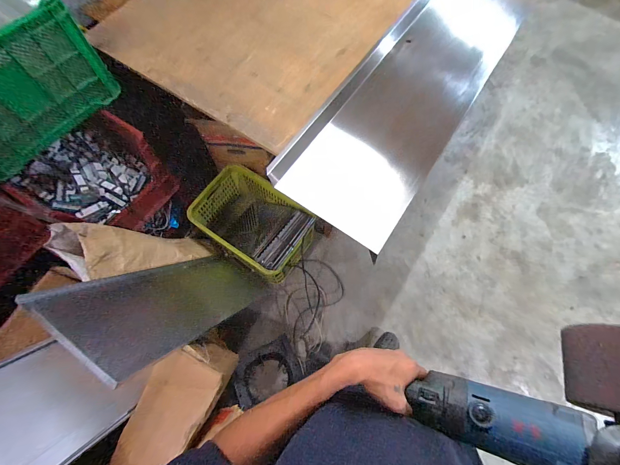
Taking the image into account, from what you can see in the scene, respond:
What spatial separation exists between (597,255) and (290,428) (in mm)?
1979

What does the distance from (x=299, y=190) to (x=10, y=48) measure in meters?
0.770

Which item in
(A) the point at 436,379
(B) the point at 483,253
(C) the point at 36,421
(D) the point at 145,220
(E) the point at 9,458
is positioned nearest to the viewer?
(A) the point at 436,379

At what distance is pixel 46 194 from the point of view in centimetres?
97.3

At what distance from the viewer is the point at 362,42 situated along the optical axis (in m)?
0.983

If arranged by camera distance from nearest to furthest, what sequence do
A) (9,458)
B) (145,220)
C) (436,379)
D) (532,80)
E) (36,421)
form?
(436,379) < (9,458) < (36,421) < (145,220) < (532,80)

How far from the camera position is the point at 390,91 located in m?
0.884

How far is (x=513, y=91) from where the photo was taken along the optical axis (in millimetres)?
1803

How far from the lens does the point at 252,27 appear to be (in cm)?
101.6

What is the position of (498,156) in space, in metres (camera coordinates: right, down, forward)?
(1.147, -0.465, 1.685)

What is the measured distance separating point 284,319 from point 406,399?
3.157ft

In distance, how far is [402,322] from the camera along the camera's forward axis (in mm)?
1341

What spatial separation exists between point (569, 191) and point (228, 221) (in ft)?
6.173

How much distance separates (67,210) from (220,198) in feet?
1.885

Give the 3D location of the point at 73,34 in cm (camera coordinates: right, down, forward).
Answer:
(-67.7, -56.7, 79.4)

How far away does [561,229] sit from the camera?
5.131 feet

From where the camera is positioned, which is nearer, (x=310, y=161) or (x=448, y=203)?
(x=310, y=161)

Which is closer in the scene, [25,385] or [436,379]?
[436,379]

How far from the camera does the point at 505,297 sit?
1.390 meters

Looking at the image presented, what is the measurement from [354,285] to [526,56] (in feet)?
6.609

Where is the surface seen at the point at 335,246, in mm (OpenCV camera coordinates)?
(133, 70, 1425)

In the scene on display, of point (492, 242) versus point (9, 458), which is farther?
point (492, 242)

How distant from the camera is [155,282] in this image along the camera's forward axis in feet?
3.315
